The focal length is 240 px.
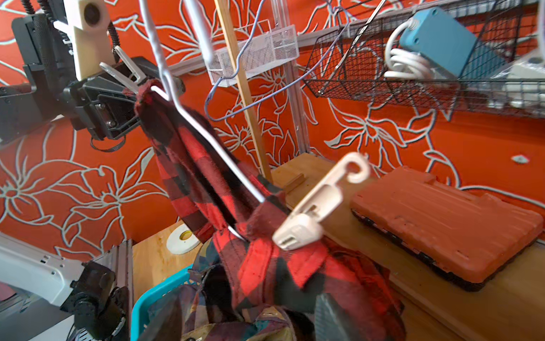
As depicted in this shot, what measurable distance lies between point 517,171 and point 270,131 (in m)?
0.663

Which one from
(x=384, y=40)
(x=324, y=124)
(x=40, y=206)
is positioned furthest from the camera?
(x=324, y=124)

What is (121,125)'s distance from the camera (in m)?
0.266

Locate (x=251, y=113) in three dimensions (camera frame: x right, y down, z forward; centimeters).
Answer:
(-6.0, -14.0, 63.2)

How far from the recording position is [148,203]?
769mm

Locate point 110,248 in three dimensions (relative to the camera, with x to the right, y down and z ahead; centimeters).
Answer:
(-54.0, 24.2, 74.5)

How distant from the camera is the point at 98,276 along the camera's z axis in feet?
1.469

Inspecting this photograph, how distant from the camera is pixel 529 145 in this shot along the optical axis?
45.4cm

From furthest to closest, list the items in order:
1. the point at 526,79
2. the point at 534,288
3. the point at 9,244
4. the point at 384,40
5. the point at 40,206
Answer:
the point at 40,206 > the point at 384,40 > the point at 534,288 > the point at 9,244 > the point at 526,79

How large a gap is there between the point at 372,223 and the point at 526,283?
233 millimetres

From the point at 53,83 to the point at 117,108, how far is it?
110mm

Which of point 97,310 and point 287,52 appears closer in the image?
point 97,310

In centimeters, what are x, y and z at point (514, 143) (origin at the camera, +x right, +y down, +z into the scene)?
(42.9, -4.4, 46.8)

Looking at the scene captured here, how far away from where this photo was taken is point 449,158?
572 millimetres

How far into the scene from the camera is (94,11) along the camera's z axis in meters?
0.233

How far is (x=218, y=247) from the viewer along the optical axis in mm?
236

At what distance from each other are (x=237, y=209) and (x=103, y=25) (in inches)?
9.47

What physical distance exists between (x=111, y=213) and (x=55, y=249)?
0.591 feet

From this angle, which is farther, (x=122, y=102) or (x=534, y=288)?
(x=534, y=288)

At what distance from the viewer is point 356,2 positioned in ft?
1.946

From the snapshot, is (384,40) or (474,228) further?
(384,40)

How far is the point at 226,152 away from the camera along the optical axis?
0.700 feet

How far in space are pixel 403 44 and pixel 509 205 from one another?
0.355 m
